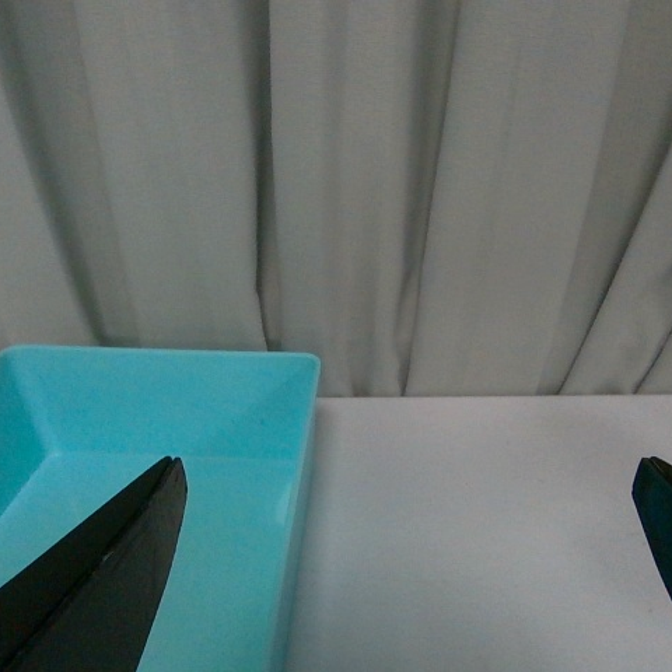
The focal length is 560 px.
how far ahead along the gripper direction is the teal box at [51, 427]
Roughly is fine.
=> 11 inches
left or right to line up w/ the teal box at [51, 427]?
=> Left
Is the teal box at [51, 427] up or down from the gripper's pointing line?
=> Down
